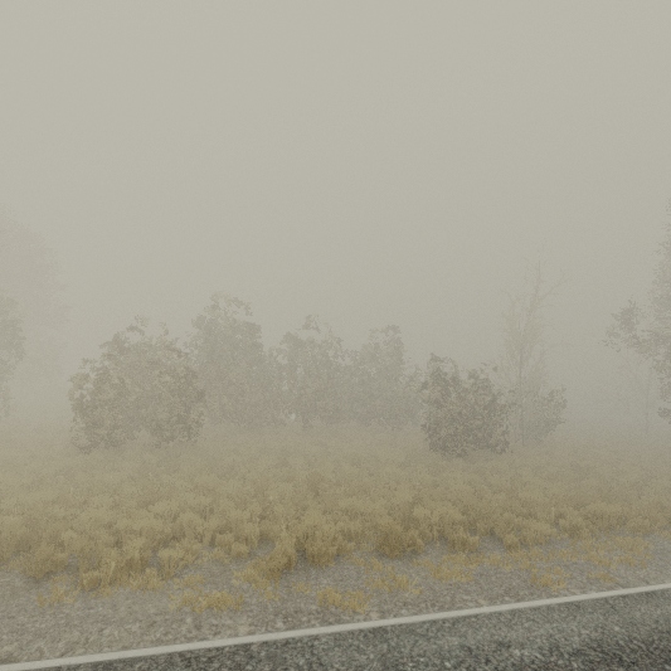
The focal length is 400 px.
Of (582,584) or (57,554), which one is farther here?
(582,584)

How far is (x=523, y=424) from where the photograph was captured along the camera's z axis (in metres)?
24.3

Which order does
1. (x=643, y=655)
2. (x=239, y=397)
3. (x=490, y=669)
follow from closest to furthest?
(x=490, y=669), (x=643, y=655), (x=239, y=397)

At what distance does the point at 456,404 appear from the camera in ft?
60.9

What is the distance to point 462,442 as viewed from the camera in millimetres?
19292

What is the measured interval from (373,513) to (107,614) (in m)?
6.31

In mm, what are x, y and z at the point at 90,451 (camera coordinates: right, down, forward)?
(-9101, 4350, 14740)

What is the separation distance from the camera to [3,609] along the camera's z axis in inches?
228

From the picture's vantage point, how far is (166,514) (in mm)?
9448

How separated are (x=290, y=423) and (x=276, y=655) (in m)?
21.9

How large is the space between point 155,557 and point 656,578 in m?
9.90

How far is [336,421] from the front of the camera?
2592 centimetres

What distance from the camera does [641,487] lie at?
14.8m

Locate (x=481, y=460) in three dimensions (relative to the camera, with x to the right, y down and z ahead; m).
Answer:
(6.73, 5.84, 18.79)

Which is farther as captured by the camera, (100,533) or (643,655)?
(100,533)

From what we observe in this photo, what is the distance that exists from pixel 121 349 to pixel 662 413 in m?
29.3

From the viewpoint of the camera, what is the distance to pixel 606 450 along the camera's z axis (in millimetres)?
23675

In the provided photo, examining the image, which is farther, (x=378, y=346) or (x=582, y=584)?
(x=378, y=346)

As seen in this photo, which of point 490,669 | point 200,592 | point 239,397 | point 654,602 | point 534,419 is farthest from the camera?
point 534,419

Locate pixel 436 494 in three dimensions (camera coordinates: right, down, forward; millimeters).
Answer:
(3003, 4800, 12147)

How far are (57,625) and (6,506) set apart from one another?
494 centimetres

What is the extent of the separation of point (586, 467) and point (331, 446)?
37.1 ft
